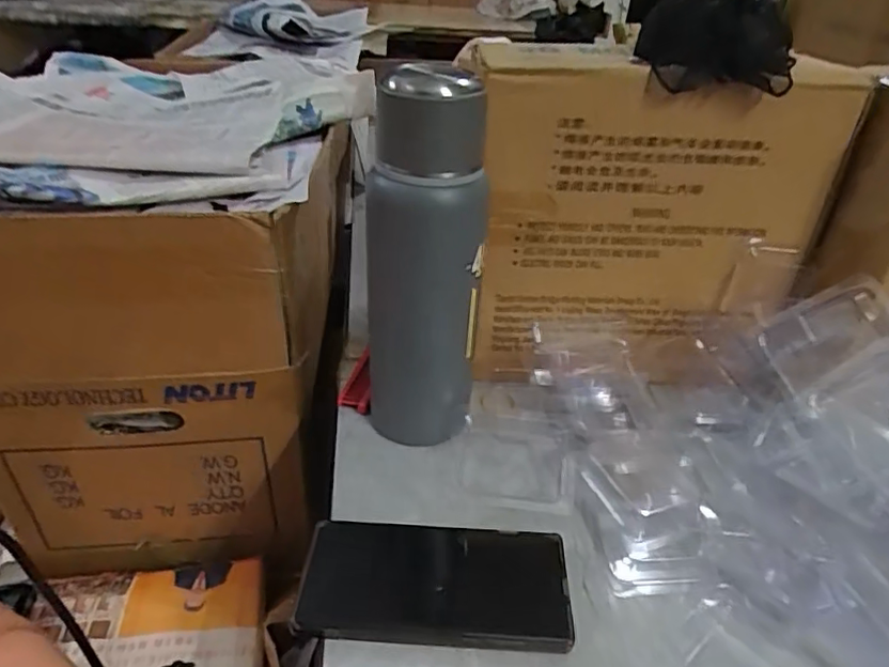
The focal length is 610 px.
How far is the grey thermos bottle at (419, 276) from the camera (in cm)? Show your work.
Edge pixels: (426, 61), (426, 447)
Actual size parallel to the image plane ~ 27.6 cm
Size in the image = 447 - 61 = 386 px
Distance = focal length * actual size / size in the image = 610 * 27.6 / 386 = 43.6 cm
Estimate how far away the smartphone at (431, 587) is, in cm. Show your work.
Edge pixels: (299, 585), (570, 598)
Actual size parallel to the image plane ~ 16.8 cm
Size in the image = sqrt((570 - 299)**2 + (598 - 585)**2) = 271 px
Distance = focal length * actual size / size in the image = 610 * 16.8 / 271 = 37.8 cm
